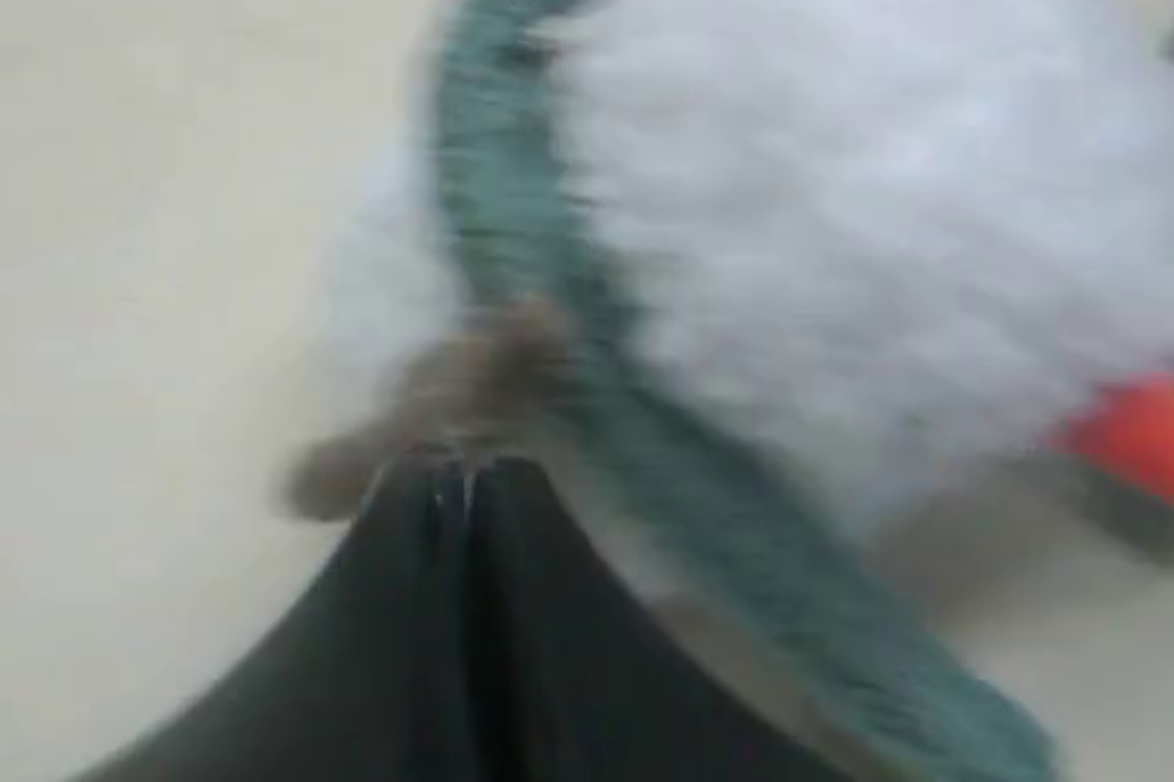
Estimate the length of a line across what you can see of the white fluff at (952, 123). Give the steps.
Real size ≈ 9.8 cm
Edge pixels: (647, 310), (1121, 20)
Size in the image = √((1121 − 647)² + (310 − 20)²) = 556 px
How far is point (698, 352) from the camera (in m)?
0.214
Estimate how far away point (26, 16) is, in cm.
45.8
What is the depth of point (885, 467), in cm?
21.6
